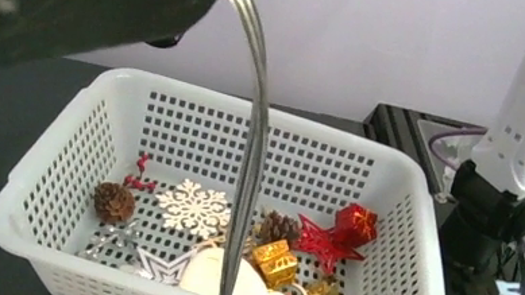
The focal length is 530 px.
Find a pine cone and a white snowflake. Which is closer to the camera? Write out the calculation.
Pine cone: pixel (112, 198), depth ≈ 50.2 cm
White snowflake: pixel (196, 209), depth ≈ 56.1 cm
Comparison: 50.2 < 56.1
Closer: pine cone
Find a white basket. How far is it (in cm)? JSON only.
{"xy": [131, 113], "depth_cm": 56.3}
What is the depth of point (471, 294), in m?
0.557
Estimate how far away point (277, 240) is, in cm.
52.3
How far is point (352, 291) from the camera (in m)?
0.530
